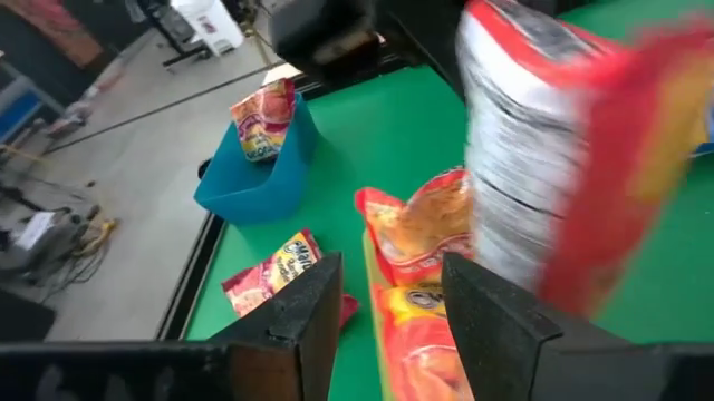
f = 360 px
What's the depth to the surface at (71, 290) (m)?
2.210 metres
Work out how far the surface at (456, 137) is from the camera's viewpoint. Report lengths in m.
0.427 metres
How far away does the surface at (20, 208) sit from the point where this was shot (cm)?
313.5 centimetres
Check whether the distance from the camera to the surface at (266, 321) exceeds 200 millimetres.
No
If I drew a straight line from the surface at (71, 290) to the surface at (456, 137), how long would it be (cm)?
267.5 centimetres
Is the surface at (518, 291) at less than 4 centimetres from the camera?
No
